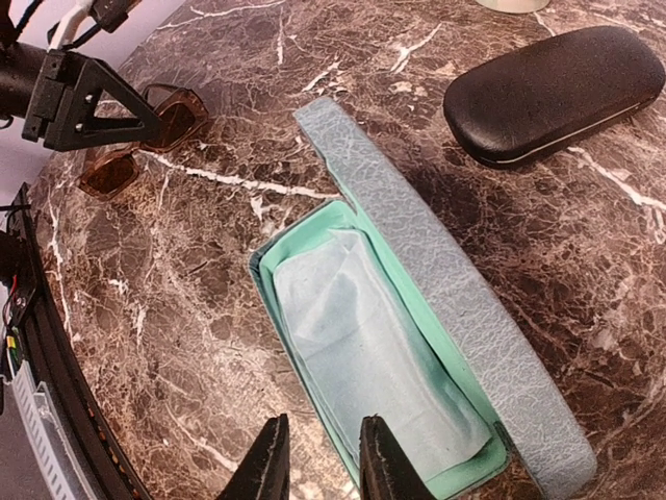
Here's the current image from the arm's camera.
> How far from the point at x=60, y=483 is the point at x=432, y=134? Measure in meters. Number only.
0.41
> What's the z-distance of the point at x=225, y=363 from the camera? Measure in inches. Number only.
8
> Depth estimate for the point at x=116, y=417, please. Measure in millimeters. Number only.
216
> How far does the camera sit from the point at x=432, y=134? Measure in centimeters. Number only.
21
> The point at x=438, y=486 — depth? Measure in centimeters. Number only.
13
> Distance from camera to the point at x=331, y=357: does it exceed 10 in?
no
